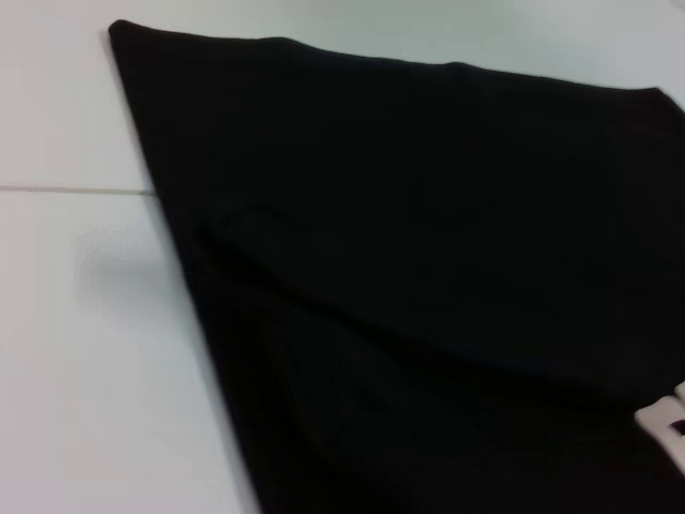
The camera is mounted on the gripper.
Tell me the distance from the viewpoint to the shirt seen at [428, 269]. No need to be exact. 0.34m
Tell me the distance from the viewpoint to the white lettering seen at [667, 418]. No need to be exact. 0.30m
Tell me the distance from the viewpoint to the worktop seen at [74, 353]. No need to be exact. 0.24m
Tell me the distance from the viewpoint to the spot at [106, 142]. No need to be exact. 0.34m
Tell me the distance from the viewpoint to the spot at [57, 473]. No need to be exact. 0.20m
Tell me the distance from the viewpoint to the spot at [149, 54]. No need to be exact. 0.41m
